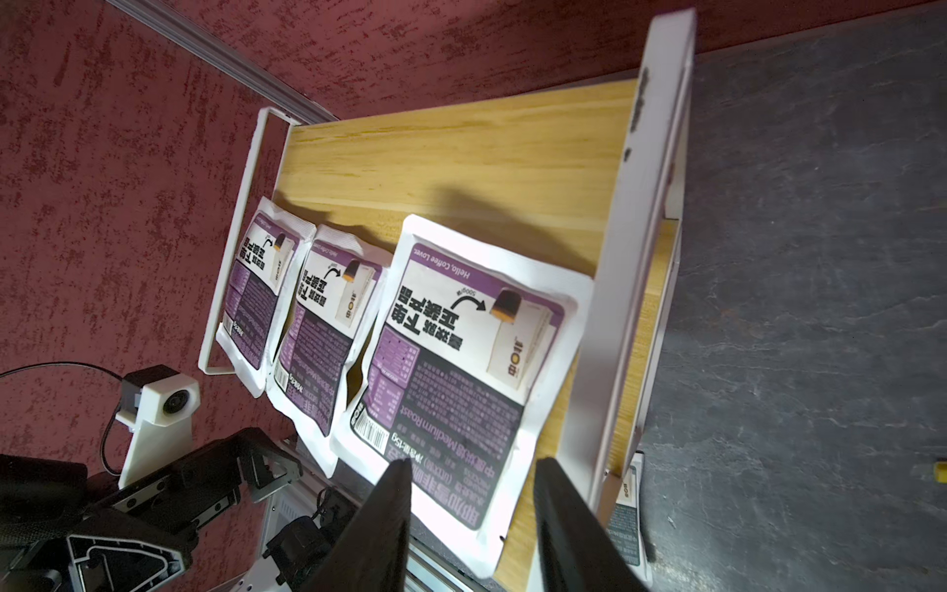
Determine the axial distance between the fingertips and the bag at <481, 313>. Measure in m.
About 0.064 m
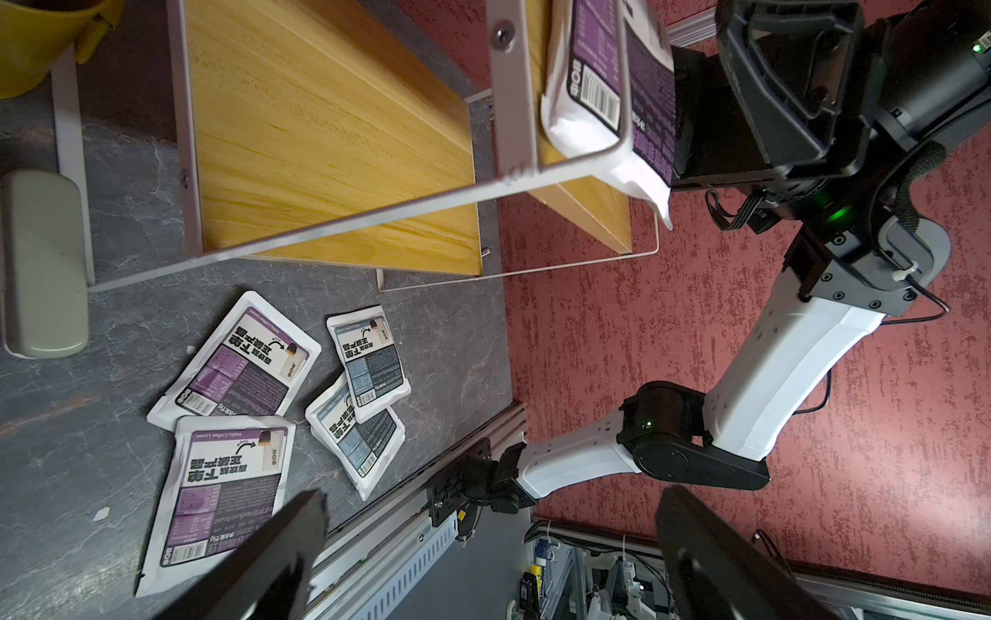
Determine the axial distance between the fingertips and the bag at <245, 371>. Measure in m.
About 0.201 m
